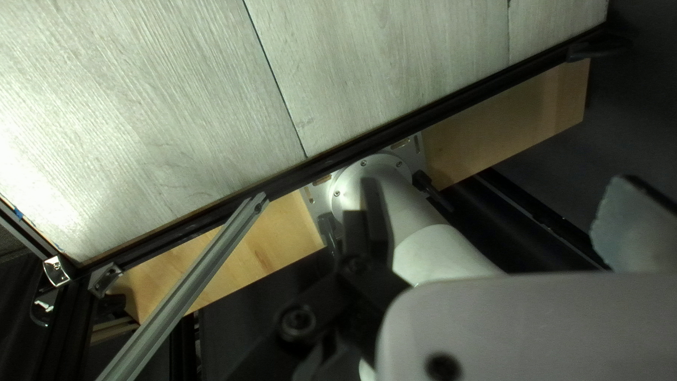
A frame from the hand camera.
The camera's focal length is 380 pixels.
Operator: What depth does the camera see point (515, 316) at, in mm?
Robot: 75 mm
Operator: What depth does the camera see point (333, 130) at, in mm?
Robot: 484 mm
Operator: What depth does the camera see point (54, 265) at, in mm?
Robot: 443 mm
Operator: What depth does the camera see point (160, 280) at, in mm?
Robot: 514 mm
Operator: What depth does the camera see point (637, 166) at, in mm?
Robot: 602 mm
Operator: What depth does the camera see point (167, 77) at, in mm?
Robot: 387 mm
